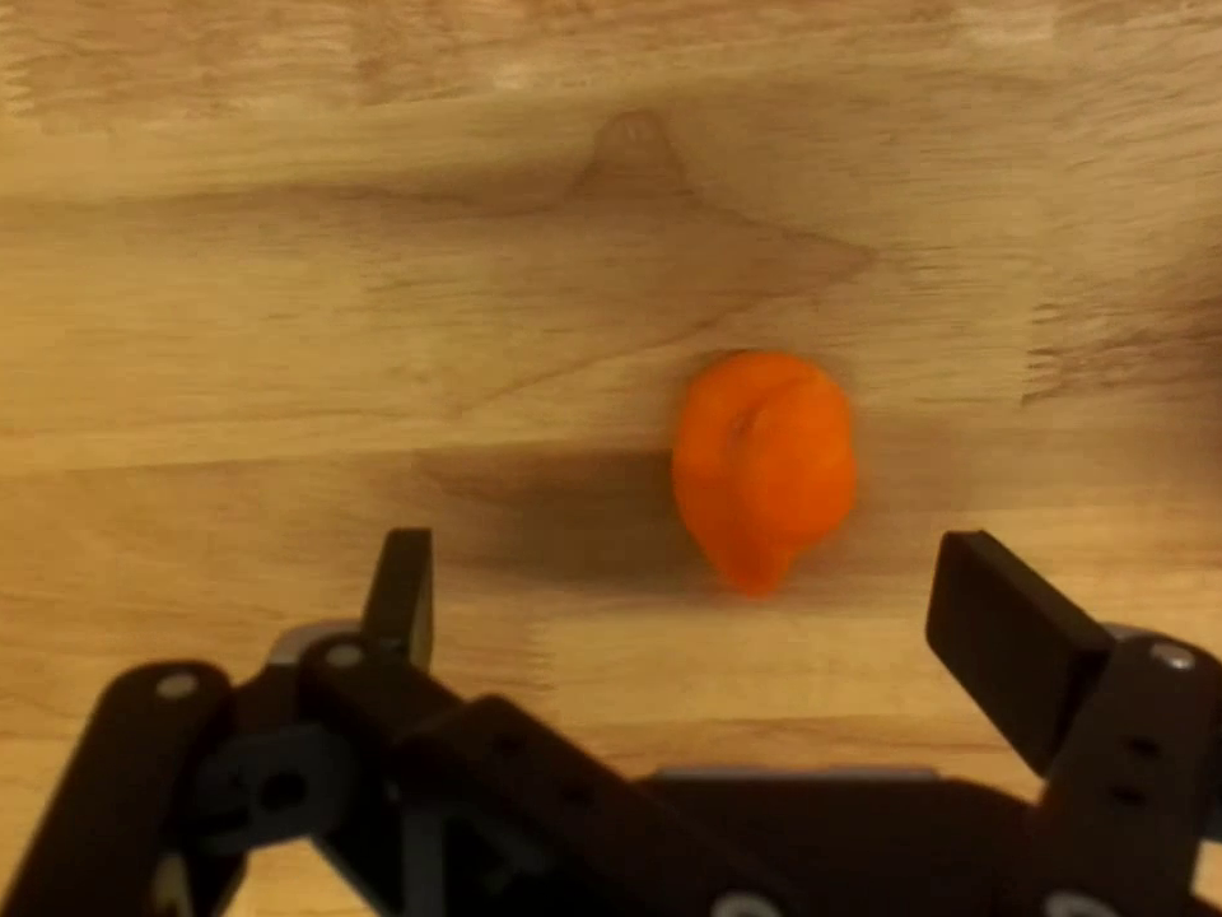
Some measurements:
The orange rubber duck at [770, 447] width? 0.040 meters
